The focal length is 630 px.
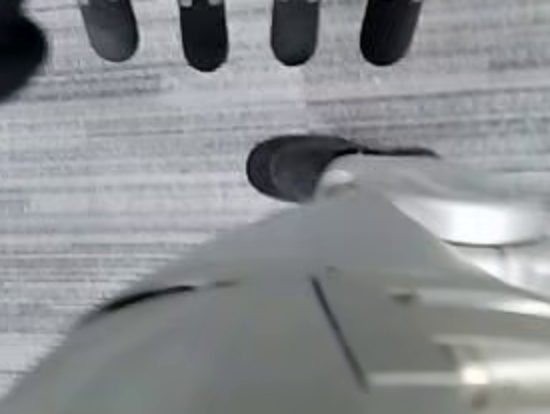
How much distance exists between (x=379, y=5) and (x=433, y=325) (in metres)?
0.083

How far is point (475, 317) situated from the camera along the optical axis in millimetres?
136

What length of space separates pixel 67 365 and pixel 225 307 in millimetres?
33

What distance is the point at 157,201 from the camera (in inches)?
23.90

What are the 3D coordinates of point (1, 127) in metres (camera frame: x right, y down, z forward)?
(-0.278, -0.081, 0.616)

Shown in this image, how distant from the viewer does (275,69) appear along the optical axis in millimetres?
567

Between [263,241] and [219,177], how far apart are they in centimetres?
42.1

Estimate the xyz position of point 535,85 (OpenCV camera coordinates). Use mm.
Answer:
(216, -103, 547)

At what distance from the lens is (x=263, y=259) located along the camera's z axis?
0.524 feet

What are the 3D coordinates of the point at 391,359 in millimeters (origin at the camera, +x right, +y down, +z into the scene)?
(20, 27, 117)

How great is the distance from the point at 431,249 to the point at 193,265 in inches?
2.84

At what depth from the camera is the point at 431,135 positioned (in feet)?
1.850

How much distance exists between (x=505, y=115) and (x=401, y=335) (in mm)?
473

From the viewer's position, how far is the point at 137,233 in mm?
617

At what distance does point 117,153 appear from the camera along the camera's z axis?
0.603 m

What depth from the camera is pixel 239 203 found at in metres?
0.597

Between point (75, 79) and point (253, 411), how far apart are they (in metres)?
0.549

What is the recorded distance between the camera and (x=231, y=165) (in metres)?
0.591
